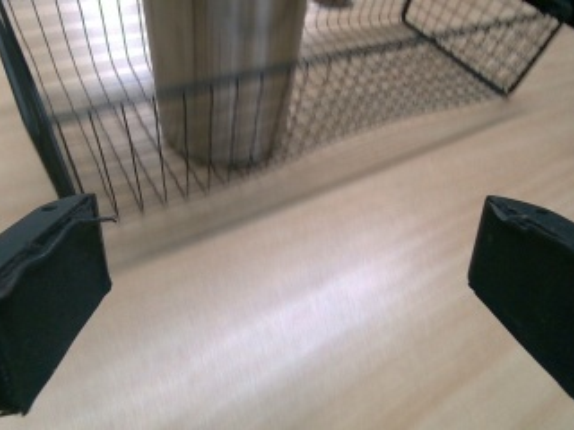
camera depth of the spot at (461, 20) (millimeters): 435
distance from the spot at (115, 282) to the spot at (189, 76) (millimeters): 117
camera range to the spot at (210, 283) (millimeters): 200
